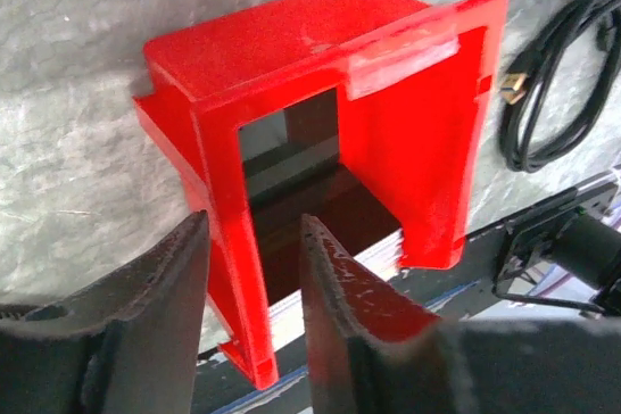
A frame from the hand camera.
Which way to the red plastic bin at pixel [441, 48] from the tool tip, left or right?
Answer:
Right for the red plastic bin at pixel [441, 48].
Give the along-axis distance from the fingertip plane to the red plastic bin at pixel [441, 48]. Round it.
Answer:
5 cm from the fingertips.
